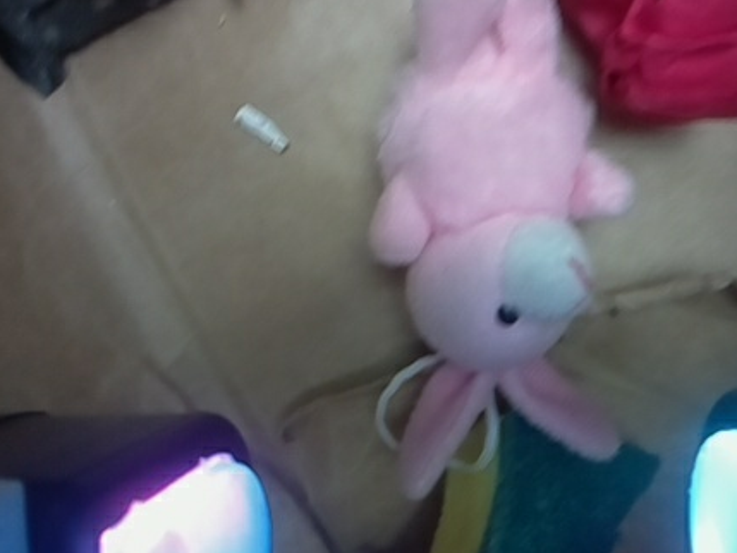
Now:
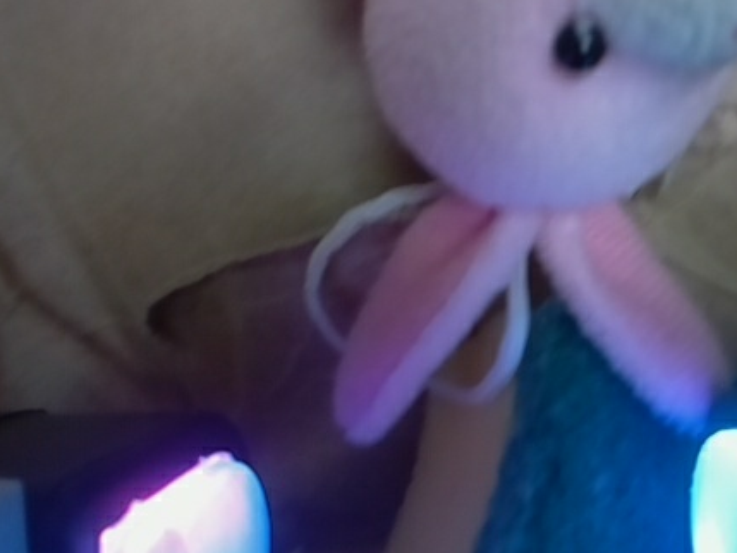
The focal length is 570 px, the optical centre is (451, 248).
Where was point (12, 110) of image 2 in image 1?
[192, 316]
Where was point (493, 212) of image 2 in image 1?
[475, 372]
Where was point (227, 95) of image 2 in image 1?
[320, 302]
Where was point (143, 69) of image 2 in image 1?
[271, 291]
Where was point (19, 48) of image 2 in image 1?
[196, 282]
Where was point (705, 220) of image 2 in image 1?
[595, 349]
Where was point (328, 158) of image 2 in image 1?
[378, 332]
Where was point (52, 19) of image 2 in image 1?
[217, 266]
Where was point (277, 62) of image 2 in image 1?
[347, 283]
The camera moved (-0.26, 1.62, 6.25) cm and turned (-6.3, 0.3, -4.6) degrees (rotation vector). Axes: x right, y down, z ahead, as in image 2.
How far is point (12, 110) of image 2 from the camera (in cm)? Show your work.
In image 1: (192, 316)
Lens distortion: too large to triangulate
Depth ≈ 7.7 cm
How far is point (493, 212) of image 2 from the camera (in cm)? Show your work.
In image 1: (475, 372)
Lens distortion: small
Without the rotation = (475, 372) rotated by (6.3, -0.3, 4.6) degrees = (464, 309)
Disparity in y = 309 - 212 = 97 px
Pixels from centre = 309 - 248 = 61 px
Depth = (focal length * move down - pixels from centre * move ahead) / disparity = (570 * 1.62 - 61 * 6.25) / 97 = (923.4 - 381.25) / 97 = 542.15 / 97 = 5.6 cm
